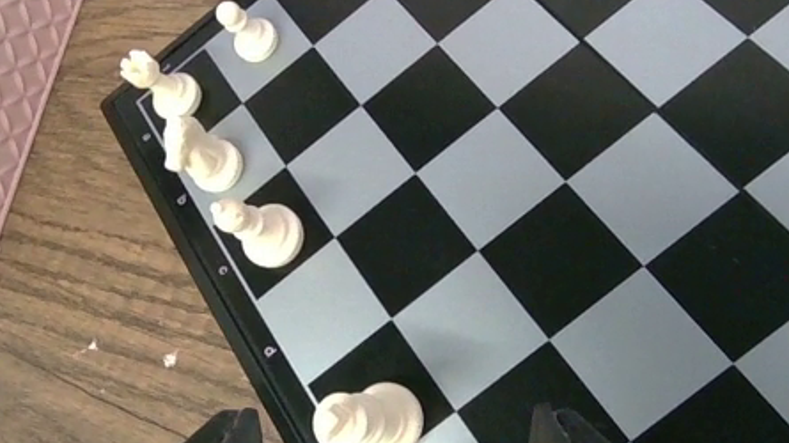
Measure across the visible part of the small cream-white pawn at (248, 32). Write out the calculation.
True size ≈ 2.5 cm
Endpoints: (220, 4), (270, 54)
Size in pixels = √((270 − 220)² + (54 − 4)²) = 71 px
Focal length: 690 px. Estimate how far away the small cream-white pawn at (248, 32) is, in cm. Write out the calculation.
Depth = focal length × true size ÷ size in pixels = 690 × 2.5 ÷ 71 = 24.3 cm
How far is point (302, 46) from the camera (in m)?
0.24
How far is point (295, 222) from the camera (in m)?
0.21
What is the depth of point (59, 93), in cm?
29.5
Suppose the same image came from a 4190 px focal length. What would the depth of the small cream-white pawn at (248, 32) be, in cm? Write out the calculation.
Depth = focal length × true size ÷ size in pixels = 4190 × 2.5 ÷ 71 = 147.5 cm
